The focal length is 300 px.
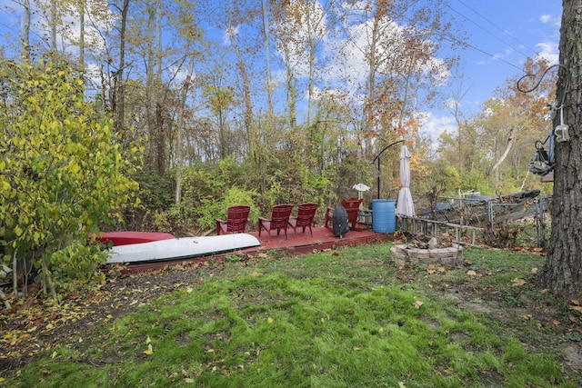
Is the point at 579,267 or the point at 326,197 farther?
the point at 326,197

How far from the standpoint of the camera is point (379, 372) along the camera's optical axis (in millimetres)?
2232

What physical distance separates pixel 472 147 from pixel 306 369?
25.9 m

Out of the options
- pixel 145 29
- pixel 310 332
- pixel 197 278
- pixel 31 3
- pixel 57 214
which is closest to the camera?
pixel 310 332

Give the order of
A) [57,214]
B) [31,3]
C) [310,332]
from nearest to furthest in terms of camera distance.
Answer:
1. [310,332]
2. [57,214]
3. [31,3]

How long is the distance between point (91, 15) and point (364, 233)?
11592 mm

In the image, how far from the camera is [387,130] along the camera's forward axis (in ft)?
47.1

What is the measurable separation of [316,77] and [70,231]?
12178mm

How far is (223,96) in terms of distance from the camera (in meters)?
12.7

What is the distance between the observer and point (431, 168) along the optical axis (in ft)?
59.7

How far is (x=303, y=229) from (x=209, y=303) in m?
4.43

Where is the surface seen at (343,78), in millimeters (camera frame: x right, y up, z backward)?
(2557, 5648, -14633)

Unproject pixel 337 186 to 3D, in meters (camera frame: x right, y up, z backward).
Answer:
(1.95, 0.30, -12.48)

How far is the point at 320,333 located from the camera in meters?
2.78

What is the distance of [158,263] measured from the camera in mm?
5305

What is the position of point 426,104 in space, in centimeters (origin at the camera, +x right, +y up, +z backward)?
(783, 522, -1736)

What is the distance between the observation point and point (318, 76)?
1377 centimetres

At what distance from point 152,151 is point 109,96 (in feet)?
8.19

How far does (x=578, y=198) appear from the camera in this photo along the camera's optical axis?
118 inches

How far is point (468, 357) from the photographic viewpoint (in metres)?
2.35

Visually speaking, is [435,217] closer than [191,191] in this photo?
Yes

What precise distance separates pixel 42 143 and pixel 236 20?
11.8m

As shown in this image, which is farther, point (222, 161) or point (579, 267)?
point (222, 161)
